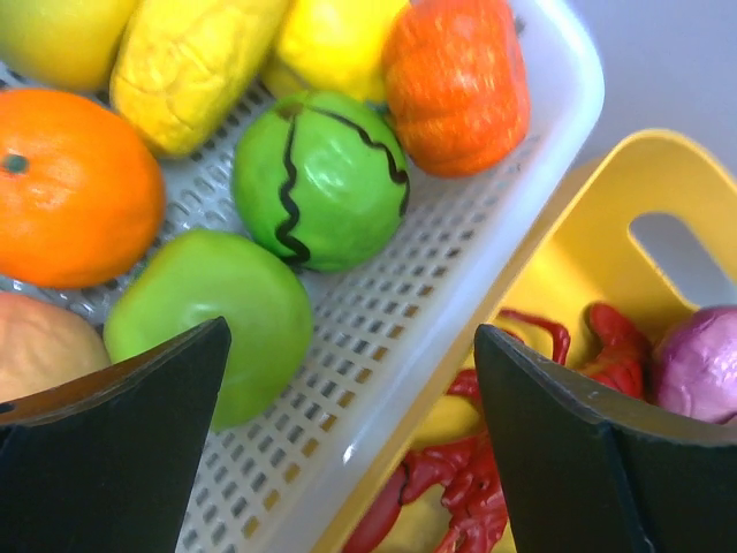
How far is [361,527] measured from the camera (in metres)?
0.214

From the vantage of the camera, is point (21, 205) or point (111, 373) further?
point (21, 205)

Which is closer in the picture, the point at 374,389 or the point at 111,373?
the point at 111,373

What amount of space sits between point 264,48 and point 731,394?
0.899 feet

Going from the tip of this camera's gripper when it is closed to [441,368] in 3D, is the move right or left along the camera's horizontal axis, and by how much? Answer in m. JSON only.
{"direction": "right", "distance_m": 0.032}

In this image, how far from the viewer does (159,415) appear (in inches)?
4.05

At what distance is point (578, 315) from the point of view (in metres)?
0.308

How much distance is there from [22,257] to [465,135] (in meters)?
0.162

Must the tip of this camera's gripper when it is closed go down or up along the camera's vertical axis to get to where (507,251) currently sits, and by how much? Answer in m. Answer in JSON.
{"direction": "up", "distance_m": 0.028}

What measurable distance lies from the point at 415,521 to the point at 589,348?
0.163 m

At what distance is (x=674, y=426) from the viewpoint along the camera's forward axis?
0.226 ft

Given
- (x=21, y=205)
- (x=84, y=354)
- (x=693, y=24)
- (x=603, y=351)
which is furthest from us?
(x=603, y=351)

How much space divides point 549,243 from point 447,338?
172 mm

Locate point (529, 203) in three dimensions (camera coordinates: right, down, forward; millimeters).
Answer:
(66, -31, 184)

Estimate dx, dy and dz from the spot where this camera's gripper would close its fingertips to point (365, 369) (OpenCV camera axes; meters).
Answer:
(0.005, 0.016, 0.018)

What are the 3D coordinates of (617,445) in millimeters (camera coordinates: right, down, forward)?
(36, 24, 64)

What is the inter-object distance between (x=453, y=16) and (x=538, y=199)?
7.8 centimetres

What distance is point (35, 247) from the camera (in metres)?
0.147

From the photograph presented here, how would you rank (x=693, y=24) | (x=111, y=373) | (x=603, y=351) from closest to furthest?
(x=111, y=373) → (x=693, y=24) → (x=603, y=351)

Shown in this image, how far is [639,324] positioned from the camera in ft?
0.958

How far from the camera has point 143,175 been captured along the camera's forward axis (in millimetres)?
167

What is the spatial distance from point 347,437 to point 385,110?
5.66 inches

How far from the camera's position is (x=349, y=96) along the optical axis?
20.4 centimetres

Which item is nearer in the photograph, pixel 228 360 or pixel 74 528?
pixel 74 528

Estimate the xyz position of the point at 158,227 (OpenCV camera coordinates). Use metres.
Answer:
(-0.084, -0.021, 0.180)

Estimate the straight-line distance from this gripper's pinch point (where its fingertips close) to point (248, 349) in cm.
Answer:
3.8

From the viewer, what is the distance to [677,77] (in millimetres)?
213
